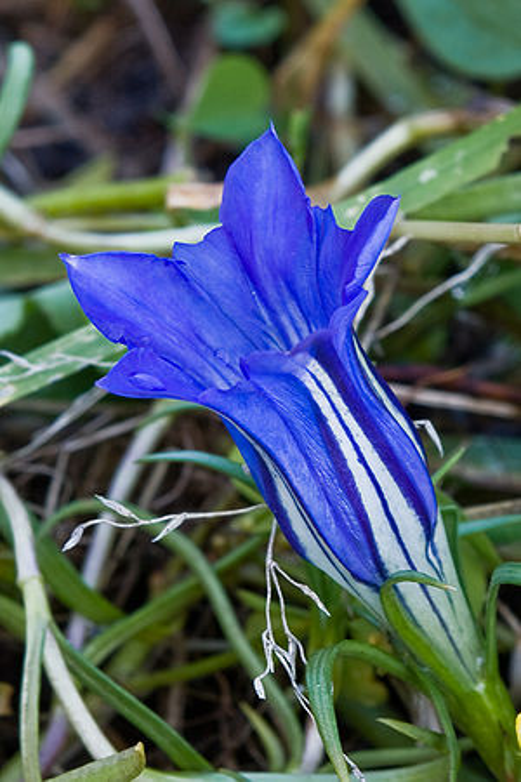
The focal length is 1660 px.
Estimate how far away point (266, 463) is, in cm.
14.5
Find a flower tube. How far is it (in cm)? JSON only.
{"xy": [287, 379], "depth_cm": 14.0}
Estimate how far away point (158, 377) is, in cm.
13.9
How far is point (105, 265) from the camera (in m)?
0.14
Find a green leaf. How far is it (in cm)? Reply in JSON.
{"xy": [132, 709], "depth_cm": 16.1}
